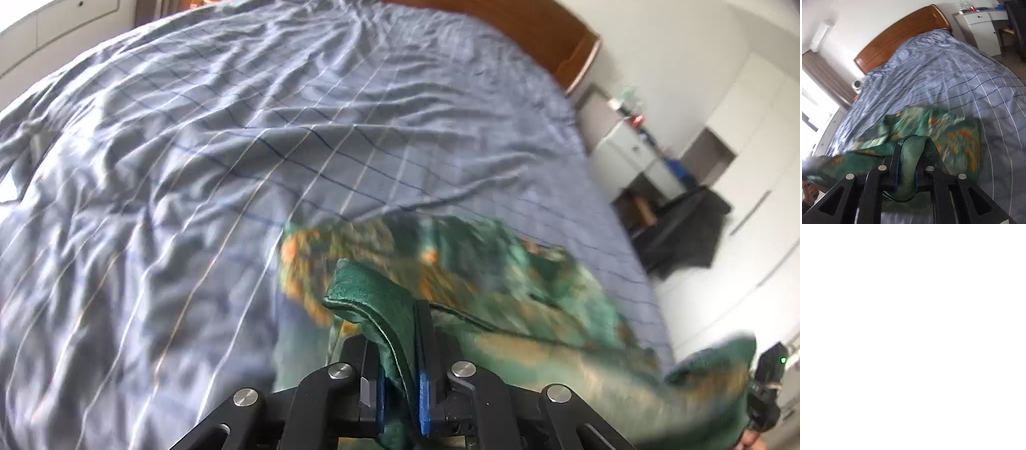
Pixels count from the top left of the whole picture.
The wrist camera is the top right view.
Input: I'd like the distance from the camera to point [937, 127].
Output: 288 mm, roughly.
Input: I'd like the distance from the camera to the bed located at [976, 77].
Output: 334 mm, roughly.
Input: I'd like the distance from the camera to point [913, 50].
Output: 1135 mm, roughly.
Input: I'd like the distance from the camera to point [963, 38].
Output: 1298 mm, roughly.
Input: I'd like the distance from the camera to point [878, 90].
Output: 985 mm, roughly.
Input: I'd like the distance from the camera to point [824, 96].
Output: 1817 mm, roughly.
